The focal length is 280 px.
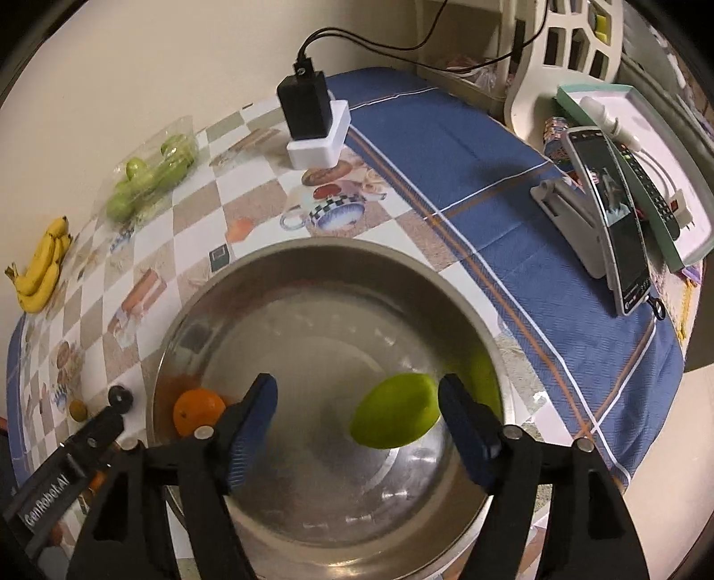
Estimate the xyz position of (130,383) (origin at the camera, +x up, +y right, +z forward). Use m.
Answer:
(-0.074, -0.217, 0.191)

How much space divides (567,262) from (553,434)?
14.7 cm

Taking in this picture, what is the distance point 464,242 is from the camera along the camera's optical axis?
8.07 inches

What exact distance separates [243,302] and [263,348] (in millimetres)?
37

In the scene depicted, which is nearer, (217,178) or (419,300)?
(419,300)

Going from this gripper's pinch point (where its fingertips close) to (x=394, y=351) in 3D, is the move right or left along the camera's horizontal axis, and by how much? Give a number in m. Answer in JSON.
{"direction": "right", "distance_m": 0.025}

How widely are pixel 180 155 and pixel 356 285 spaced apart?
0.986ft

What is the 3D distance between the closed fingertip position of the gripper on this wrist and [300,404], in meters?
0.064

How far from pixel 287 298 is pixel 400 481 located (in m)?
0.149

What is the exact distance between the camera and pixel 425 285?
0.535ft

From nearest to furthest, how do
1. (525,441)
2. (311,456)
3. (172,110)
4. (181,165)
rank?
1. (525,441)
2. (311,456)
3. (181,165)
4. (172,110)

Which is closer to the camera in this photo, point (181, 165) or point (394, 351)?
point (394, 351)

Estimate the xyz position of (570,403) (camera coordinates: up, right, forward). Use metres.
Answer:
(-0.070, 0.156, 0.144)

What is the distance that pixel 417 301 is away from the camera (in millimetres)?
171

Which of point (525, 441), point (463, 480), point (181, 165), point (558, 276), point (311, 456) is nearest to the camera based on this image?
point (525, 441)

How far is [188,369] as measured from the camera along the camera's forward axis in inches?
6.90

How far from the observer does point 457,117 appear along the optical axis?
28.2 centimetres

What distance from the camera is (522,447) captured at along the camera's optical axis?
0.060m

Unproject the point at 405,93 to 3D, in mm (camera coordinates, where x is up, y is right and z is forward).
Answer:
(329, 77, 322)

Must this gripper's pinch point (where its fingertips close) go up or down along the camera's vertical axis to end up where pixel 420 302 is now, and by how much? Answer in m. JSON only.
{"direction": "up", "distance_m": 0.039}

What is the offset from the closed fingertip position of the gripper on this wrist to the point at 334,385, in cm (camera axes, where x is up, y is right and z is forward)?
(-1.5, -1.5, 4.6)

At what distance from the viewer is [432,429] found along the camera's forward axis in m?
0.155

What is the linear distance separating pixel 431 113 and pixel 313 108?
18.2 centimetres

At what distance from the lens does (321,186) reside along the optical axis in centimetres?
24.7

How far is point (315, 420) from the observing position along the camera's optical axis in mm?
167

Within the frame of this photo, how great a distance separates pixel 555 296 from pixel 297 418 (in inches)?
8.50

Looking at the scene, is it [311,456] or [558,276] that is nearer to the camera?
[311,456]
